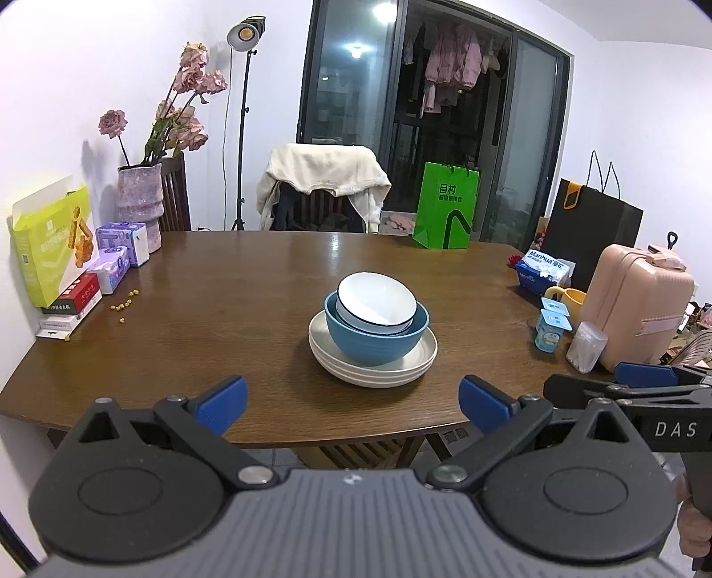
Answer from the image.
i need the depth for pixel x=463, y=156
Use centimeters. ~427.5 cm
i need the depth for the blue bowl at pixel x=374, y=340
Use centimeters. ~42.6 cm
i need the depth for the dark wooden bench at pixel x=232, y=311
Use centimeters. ~61.5 cm
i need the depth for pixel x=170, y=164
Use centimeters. ~118.0 cm
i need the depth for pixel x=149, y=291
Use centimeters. ~63.6 cm
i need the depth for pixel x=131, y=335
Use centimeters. ~50.2 cm
